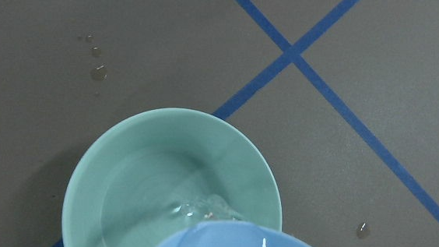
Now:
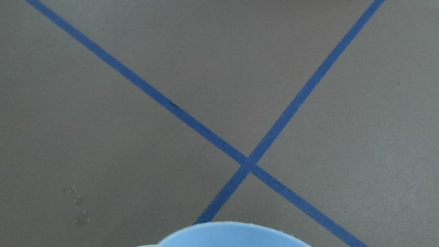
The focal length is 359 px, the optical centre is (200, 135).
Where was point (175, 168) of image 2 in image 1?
[210, 40]
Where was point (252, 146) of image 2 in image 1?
[299, 35]
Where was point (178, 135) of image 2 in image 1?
[218, 4]
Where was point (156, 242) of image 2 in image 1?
[180, 116]
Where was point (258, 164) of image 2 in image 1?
[301, 55]
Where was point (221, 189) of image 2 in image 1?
[258, 74]
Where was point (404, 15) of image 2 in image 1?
out of view
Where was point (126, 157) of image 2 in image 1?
[155, 16]
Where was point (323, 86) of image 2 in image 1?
out of view
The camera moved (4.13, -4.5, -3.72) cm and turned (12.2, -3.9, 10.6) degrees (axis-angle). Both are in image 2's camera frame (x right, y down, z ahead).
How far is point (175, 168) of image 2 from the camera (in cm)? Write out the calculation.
Same point in image 1: (210, 40)
Lens distortion: small
Without the rotation = (210, 40) rotated by (-12.2, 3.9, -10.6) degrees = (224, 116)
Shift in y = 116 − 168 = -52 px
Pixels from centre = 116 − 135 = -19 px
Depth = (focal length × move down − pixels from centre × move ahead) / shift = (359 × (-4.5) − (-19) × (-3.72)) / (-52) = (-1615.5 − 70.68) / (-52) = -1686.18 / (-52) = 32.4 cm
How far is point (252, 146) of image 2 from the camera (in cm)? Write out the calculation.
Same point in image 1: (299, 35)
Lens distortion: small
Without the rotation = (299, 35) rotated by (-12.2, 3.9, -10.6) degrees = (308, 94)
Shift in x = 308 − 252 = 56 px
Pixels from centre = 308 − 200 = 108 px
Depth = (focal length × move right − pixels from centre × move ahead) / shift = (359 × 4.13 − 108 × (-3.72)) / 56 = (1482.67 − (-401.76)) / 56 = 1884.43 / 56 = 33.7 cm
